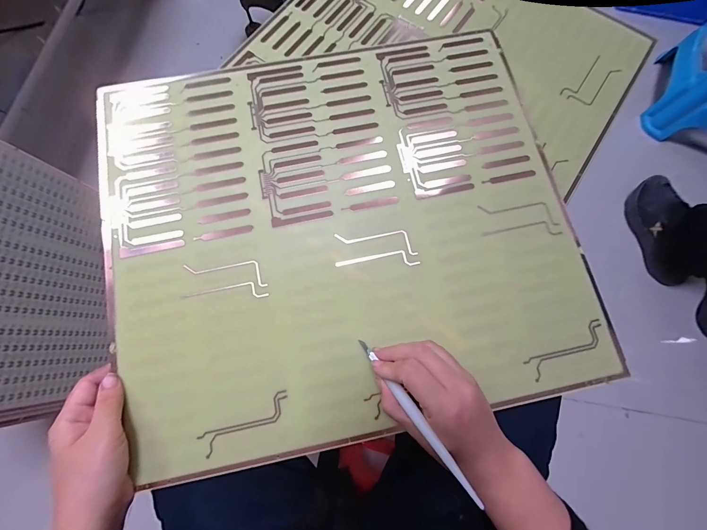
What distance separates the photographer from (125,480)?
10.28 inches

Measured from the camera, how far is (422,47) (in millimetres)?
381

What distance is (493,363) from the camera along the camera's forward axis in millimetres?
293

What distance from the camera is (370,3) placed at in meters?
0.41

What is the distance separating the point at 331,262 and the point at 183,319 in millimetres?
158

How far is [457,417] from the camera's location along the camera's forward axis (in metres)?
0.22

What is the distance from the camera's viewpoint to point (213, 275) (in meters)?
0.31

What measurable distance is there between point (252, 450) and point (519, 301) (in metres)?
0.29

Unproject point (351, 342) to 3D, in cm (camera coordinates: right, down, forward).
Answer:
(-0.2, 7.7, 30.1)

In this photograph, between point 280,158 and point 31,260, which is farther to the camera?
point 31,260

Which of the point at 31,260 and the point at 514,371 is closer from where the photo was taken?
the point at 514,371

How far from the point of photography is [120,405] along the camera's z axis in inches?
10.84

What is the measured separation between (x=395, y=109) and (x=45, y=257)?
2.061 feet

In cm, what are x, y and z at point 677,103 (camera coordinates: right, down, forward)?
(89.5, -44.7, 84.1)

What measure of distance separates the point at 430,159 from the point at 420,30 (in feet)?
0.64

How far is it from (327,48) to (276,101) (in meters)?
0.10

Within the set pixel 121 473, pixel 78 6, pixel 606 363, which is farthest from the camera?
pixel 78 6

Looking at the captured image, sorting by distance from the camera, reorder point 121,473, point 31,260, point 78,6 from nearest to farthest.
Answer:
point 121,473, point 31,260, point 78,6

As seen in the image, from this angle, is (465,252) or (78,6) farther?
(78,6)

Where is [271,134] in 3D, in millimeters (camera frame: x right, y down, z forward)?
(-95, -150, 350)

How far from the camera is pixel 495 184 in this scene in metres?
0.34

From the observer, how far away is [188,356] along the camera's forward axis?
0.985 ft

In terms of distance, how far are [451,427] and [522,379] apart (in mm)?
114
